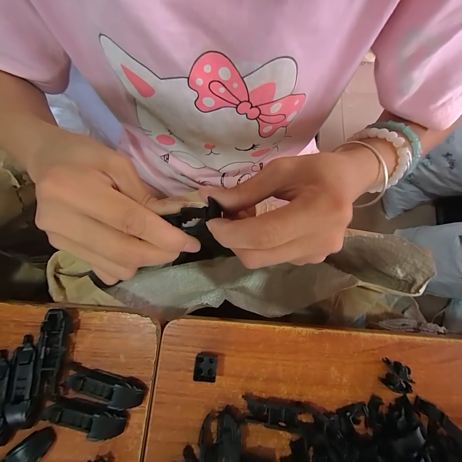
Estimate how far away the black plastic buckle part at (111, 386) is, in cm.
20.0
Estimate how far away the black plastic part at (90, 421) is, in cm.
19.1
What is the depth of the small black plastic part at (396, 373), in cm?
21.2
